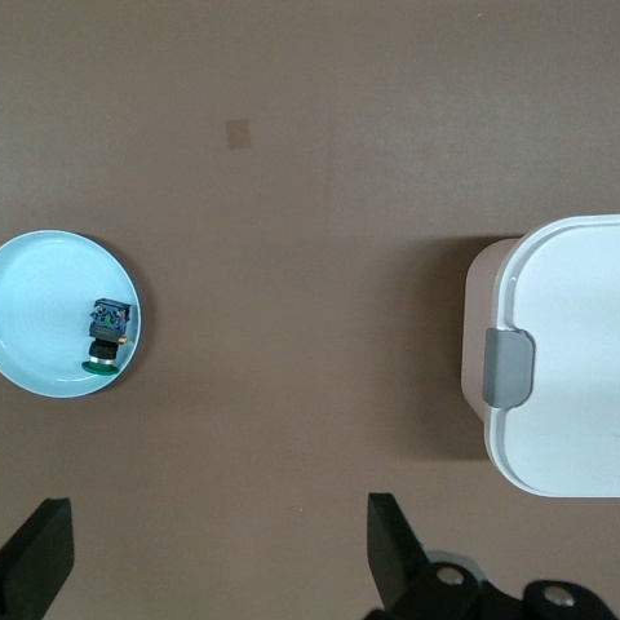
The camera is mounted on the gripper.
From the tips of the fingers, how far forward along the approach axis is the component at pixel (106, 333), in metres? 0.365 metres.
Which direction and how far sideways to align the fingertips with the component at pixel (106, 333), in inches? 5.8 inches to the left.
